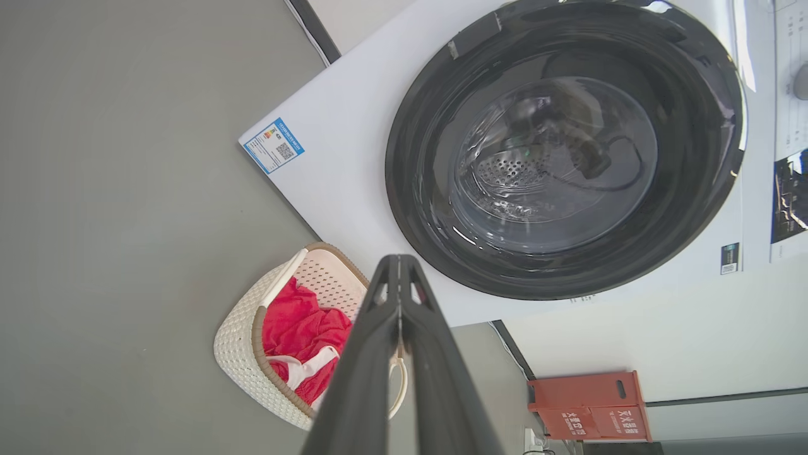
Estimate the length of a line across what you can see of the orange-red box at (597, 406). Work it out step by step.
True size ~ 47.5 cm
Opposite edges: (528, 406), (645, 406)
Size in the image = 645 - 528 = 117 px
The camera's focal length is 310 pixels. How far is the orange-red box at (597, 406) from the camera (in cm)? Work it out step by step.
Depth = focal length * true size / size in the image = 310 * 47.5 / 117 = 125.9 cm
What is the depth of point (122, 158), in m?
0.455
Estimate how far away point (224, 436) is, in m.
0.442
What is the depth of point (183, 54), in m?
0.592
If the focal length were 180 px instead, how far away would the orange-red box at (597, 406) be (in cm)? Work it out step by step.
Depth = focal length * true size / size in the image = 180 * 47.5 / 117 = 73.1 cm
